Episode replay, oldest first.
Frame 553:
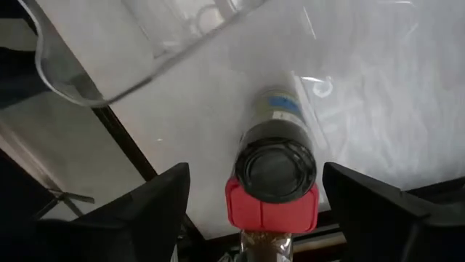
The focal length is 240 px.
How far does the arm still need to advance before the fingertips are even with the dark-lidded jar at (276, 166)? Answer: 1.7 centimetres
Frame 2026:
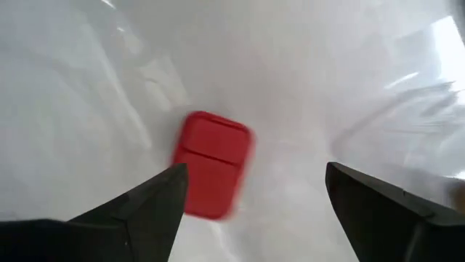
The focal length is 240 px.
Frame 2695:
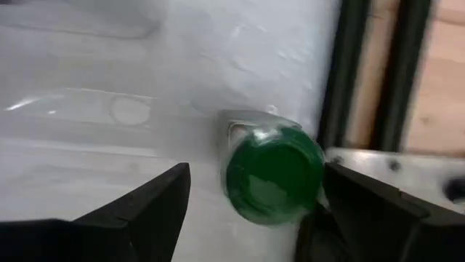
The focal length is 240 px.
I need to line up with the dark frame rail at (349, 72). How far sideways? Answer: 8.4 centimetres right
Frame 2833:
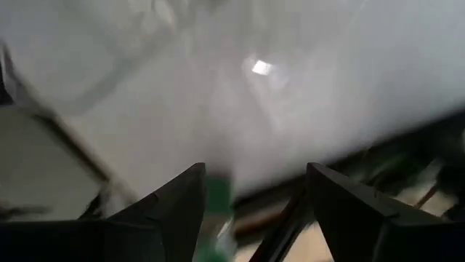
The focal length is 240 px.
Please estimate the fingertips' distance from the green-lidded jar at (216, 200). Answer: 14.9 centimetres
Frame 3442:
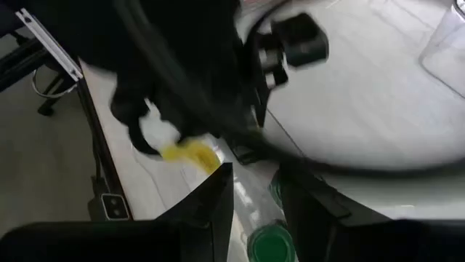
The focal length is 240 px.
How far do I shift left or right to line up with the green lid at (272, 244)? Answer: 2.2 centimetres right
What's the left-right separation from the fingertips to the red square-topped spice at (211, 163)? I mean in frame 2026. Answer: 2.6 centimetres left
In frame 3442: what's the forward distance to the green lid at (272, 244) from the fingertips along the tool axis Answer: 6.9 centimetres
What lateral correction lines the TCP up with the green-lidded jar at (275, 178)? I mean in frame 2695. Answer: 0.6 centimetres right
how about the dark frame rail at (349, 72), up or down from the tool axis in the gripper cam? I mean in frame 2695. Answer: up
